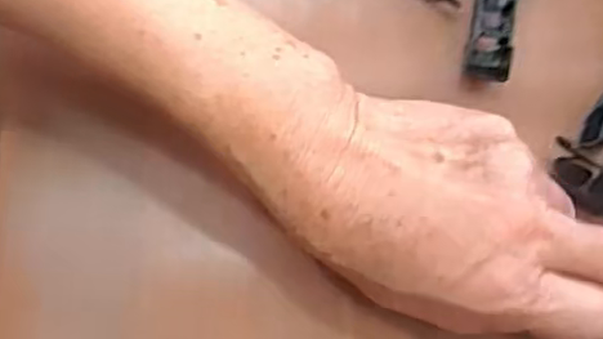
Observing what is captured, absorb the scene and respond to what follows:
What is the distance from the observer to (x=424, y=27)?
13.38 inches

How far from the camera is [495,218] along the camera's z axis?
250 mm

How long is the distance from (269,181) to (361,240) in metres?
0.04

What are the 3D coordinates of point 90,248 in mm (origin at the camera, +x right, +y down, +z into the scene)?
(-89, 33, 301)

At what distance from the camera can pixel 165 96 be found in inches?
9.76

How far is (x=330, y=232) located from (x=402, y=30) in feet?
0.40

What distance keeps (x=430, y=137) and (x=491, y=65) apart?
8.2 cm

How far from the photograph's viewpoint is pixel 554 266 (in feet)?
0.85

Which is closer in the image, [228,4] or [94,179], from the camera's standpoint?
[228,4]

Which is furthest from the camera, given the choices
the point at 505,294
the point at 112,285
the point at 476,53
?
the point at 476,53

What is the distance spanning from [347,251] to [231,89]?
0.07 meters

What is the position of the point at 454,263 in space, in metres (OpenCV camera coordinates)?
(0.050, 0.032, 0.250)

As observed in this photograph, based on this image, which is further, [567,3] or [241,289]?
[567,3]

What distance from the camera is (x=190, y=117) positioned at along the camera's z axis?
249 millimetres

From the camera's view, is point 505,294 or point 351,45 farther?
point 351,45

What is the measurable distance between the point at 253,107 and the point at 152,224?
0.287 feet

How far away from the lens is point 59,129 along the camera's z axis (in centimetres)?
30.8

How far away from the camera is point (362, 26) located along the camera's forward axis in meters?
0.34

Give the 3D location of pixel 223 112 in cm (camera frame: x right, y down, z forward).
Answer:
(-2.7, -1.9, 24.7)

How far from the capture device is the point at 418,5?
34.6 cm

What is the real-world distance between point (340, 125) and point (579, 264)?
0.311 feet

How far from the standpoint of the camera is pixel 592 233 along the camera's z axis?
266mm

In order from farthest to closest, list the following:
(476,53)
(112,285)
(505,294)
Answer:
1. (476,53)
2. (112,285)
3. (505,294)
